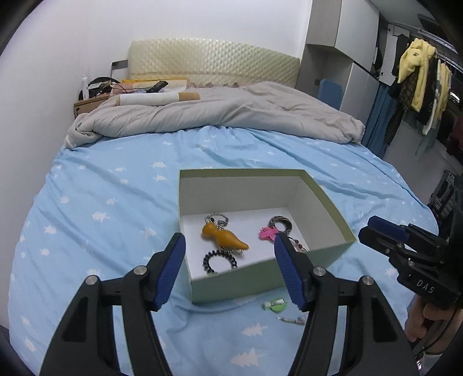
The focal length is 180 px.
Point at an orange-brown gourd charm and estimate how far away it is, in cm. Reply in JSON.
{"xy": [225, 239], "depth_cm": 28.7}
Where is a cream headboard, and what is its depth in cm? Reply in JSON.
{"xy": [205, 62], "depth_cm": 132.6}
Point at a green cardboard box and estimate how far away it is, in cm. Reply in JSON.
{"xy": [249, 196], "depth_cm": 34.4}
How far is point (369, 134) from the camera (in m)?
1.806
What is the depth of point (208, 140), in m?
0.560
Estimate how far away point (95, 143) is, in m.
0.503
